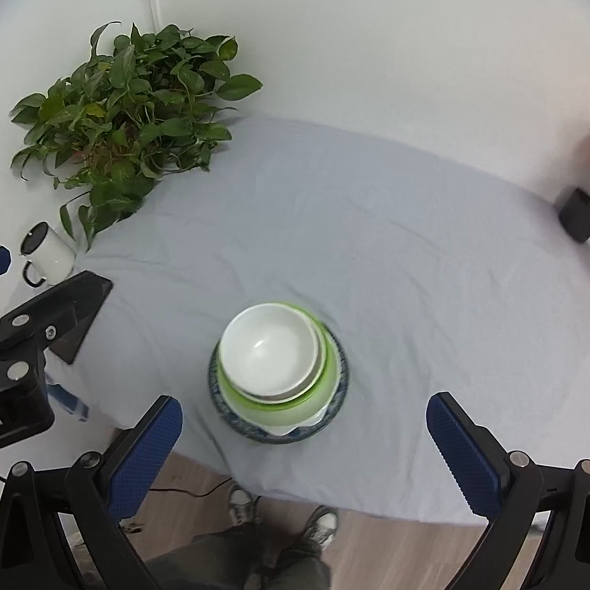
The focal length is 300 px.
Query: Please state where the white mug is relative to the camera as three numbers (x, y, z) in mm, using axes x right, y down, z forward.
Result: [-559, -118, 480]
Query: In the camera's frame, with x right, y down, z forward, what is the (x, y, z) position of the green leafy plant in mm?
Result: [-404, -466, 505]
